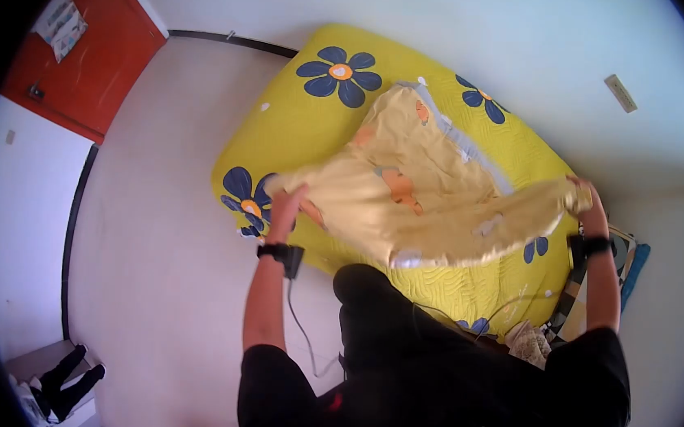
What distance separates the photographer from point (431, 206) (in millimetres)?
734

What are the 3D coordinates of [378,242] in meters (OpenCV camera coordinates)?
(0.081, 0.065, 0.550)

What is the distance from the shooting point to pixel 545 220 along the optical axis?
1.211 ft

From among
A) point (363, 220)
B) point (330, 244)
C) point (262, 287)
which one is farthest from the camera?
point (330, 244)

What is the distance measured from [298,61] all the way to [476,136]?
0.757 metres

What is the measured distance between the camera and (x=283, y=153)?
756mm

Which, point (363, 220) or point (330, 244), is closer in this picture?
point (363, 220)

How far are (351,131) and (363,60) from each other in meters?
0.321

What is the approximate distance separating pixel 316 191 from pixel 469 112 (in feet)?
2.370

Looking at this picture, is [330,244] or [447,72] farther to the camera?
[447,72]

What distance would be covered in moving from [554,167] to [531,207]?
27.62 inches

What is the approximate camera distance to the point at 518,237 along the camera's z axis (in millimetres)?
405

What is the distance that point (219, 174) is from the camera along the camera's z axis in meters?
0.780

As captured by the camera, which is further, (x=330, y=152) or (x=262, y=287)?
(x=330, y=152)

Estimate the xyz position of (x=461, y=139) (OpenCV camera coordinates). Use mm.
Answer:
(432, -276, 819)

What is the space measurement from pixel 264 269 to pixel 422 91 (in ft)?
2.380

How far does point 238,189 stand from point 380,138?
46.0 centimetres

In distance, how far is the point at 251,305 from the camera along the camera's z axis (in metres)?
0.380

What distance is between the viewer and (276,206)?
0.498 m

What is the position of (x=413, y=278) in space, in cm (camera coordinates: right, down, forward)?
(23.7, 21.8, 79.5)

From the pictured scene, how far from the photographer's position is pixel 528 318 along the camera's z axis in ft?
2.700

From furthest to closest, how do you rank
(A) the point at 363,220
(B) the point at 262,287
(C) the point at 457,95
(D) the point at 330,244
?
1. (C) the point at 457,95
2. (D) the point at 330,244
3. (A) the point at 363,220
4. (B) the point at 262,287

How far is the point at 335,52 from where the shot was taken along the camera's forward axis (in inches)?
32.77
